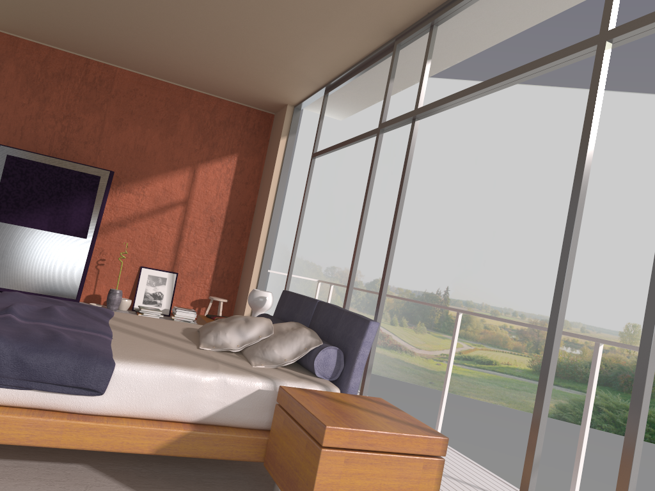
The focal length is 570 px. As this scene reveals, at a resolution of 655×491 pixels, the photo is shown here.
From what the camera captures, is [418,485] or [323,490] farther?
[418,485]

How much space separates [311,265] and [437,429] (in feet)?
67.2

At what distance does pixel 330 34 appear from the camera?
4821 millimetres

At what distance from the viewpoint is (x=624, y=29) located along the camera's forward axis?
7.88ft

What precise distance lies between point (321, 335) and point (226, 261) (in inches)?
159

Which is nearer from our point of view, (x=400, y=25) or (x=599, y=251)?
(x=400, y=25)

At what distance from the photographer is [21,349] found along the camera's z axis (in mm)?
2400

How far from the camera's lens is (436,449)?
2.33 meters

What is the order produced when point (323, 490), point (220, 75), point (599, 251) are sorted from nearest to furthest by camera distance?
point (323, 490) → point (220, 75) → point (599, 251)

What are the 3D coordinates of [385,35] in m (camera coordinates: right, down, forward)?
(0.47, -1.72, 4.64)

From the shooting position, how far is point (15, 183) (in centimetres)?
616

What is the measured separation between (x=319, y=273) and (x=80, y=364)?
72.5 ft

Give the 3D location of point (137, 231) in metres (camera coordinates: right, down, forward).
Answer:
(-2.35, -0.17, 7.01)

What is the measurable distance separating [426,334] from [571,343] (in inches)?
212

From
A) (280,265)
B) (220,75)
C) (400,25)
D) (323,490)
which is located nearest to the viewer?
(323,490)

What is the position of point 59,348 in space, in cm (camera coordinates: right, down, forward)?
(-118, 45, 249)

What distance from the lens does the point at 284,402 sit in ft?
8.62

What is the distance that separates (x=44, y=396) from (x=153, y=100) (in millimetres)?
5304

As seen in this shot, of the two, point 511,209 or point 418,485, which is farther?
point 511,209

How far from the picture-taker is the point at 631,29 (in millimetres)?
2368

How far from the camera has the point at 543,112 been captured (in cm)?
2253

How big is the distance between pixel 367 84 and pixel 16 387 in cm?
447

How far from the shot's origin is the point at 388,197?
24.0 meters
